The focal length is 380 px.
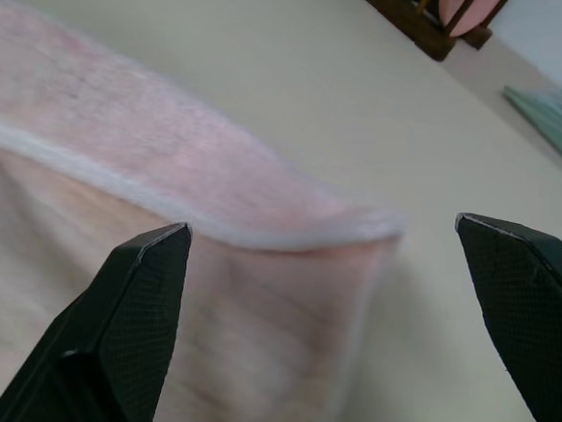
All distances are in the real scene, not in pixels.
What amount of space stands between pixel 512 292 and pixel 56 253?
134 millimetres

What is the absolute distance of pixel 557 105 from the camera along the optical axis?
360mm

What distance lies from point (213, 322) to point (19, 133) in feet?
0.34

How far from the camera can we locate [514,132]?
0.34m

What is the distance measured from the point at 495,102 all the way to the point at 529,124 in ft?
0.13

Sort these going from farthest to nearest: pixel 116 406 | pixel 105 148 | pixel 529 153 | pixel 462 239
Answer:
pixel 529 153
pixel 105 148
pixel 462 239
pixel 116 406

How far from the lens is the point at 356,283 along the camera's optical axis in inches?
6.42

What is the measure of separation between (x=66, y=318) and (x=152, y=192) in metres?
0.10

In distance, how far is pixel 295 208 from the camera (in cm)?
18.2

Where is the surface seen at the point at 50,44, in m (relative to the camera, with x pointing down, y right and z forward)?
(-0.080, -0.110, 0.181)

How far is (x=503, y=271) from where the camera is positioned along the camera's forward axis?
0.265ft

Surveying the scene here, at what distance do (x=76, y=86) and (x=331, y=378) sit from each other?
0.16 m

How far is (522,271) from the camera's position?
0.07 metres

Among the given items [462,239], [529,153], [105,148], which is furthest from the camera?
[529,153]

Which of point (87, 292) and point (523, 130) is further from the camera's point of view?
point (523, 130)

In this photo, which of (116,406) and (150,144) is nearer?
(116,406)

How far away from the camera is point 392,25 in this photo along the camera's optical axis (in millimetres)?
392

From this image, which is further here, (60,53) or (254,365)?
(60,53)

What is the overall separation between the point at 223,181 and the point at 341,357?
0.303 feet

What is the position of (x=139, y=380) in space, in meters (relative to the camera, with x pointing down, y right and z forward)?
(0.031, -0.026, 0.068)

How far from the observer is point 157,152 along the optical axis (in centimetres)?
17.0

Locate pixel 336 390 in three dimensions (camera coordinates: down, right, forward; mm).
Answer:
(63, 20, 133)

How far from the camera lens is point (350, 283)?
0.532 feet
